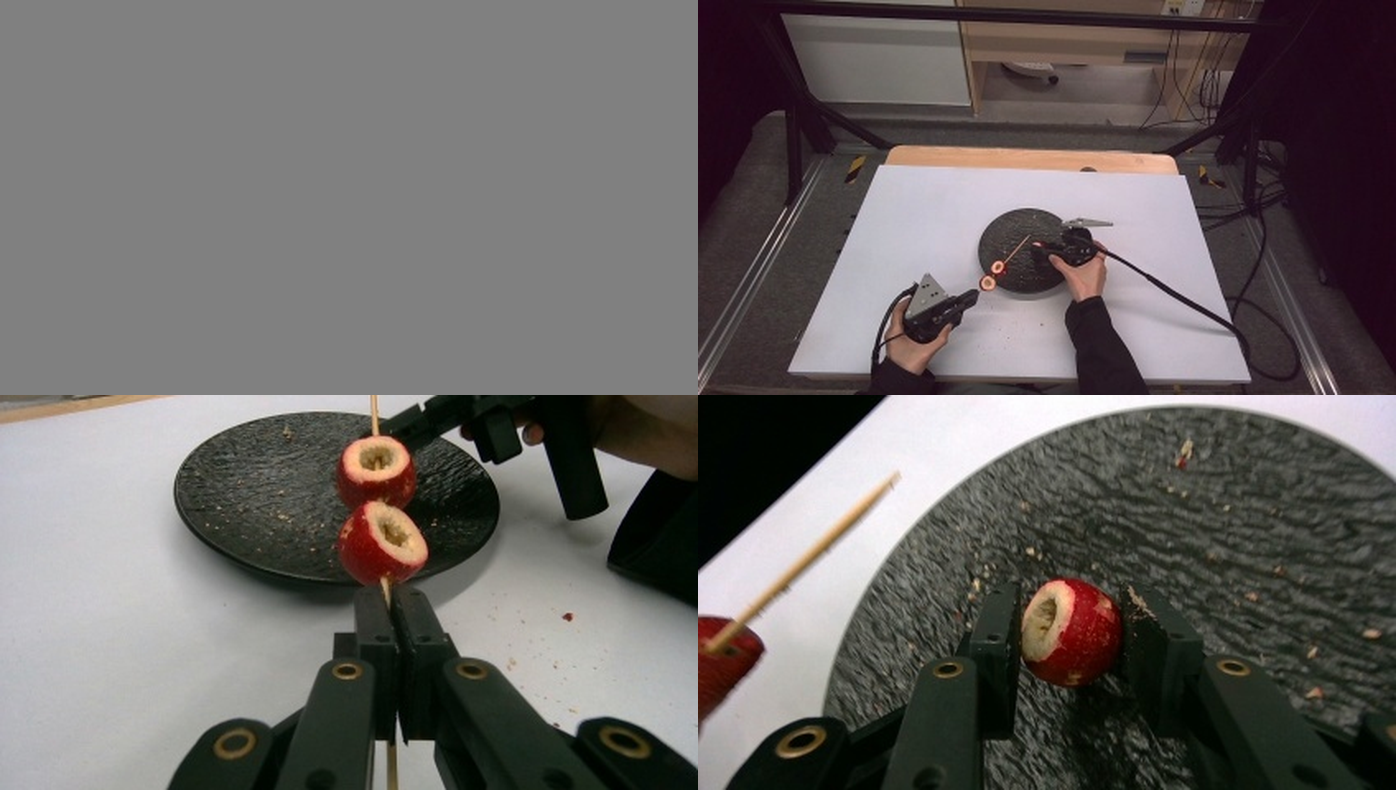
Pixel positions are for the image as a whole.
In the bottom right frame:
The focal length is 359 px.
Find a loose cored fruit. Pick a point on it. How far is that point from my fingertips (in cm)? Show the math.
Where the fingertips would meet: at (1074, 613), depth: about 11.2 cm
Loose cored fruit: at (1073, 633), depth: about 8.9 cm
Ahead = object depth - fingertip depth = 8.9 - 11.2 = -2.3 cm
Right of the fingertips: about -0.2 cm
Down from the fingertips: about 0.4 cm
Distance = sqrt(ahead^2 + right^2 + down^2) = sqrt((-2.3)^2 + (-0.2)^2 + 0.4^2) = 2.3 cm
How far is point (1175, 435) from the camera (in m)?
0.151
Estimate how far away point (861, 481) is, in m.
0.328
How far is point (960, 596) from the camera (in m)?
0.167
